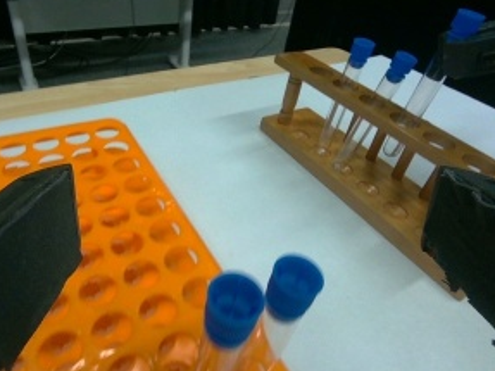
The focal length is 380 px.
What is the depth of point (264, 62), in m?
0.621
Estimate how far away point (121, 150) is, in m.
0.278
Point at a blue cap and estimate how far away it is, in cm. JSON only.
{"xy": [295, 280], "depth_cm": 11.8}
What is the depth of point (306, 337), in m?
0.227
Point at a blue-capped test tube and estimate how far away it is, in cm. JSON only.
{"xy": [361, 50], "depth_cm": 29.0}
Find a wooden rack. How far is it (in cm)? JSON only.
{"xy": [371, 183], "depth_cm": 33.2}
